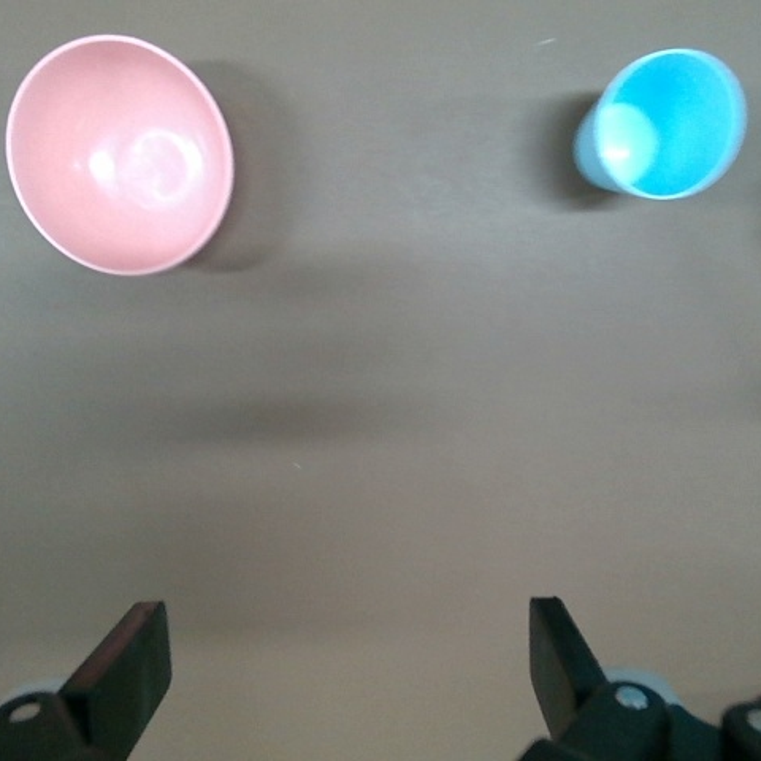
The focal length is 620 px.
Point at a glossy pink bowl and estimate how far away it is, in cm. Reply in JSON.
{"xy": [119, 149], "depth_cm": 39.7}
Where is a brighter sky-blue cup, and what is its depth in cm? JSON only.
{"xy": [661, 135], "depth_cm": 39.3}
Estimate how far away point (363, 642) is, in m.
0.498
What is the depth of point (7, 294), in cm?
43.4
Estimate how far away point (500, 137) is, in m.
0.404
